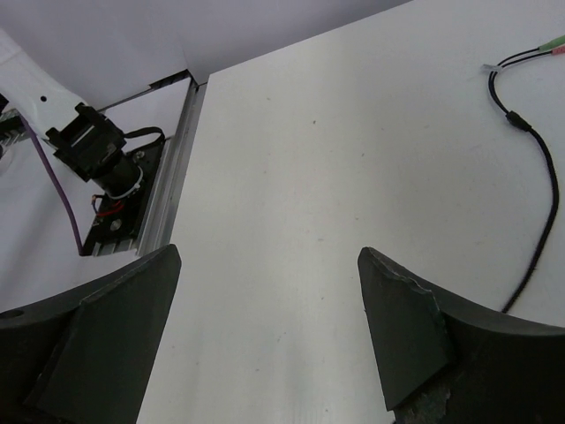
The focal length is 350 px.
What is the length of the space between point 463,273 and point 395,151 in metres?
0.168

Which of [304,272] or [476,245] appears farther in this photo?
[304,272]

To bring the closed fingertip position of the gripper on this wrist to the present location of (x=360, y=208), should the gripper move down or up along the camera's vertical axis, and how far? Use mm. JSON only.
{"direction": "up", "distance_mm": 26}

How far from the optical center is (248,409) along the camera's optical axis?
0.299 metres

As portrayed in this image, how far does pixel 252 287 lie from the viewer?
1.215 ft

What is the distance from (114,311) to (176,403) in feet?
0.924

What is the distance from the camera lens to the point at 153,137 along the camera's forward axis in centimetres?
62.2

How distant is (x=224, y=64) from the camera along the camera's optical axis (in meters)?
0.721

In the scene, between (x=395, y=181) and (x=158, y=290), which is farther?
(x=395, y=181)

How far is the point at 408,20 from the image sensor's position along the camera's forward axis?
56.1 centimetres

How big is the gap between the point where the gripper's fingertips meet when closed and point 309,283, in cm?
20.8

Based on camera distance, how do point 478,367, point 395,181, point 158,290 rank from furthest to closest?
1. point 395,181
2. point 158,290
3. point 478,367

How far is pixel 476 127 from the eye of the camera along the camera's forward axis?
1.266 ft

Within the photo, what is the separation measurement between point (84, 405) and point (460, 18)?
0.634 metres

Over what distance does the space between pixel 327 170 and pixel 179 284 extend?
0.225m

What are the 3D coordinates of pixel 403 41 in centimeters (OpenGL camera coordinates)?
(18.7, 27.2, -53.3)

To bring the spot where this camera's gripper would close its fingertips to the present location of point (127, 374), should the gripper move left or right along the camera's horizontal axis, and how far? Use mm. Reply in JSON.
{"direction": "left", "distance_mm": 40}

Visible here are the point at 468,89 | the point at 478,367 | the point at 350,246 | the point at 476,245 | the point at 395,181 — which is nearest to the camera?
the point at 478,367

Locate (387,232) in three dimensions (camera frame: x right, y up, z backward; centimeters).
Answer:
(10.6, -1.6, -35.0)

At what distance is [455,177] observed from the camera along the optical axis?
1.175 feet

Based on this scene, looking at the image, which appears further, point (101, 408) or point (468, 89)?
point (468, 89)

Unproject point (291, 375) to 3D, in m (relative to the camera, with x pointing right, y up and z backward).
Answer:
(0.008, -0.139, -0.303)

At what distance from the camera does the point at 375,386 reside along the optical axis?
27.4 cm

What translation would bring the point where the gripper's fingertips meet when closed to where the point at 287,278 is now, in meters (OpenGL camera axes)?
(0.011, -0.047, -0.211)

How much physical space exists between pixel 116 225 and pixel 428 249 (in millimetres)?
421

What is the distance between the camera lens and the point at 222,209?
1.501ft

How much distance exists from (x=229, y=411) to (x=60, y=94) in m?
0.408
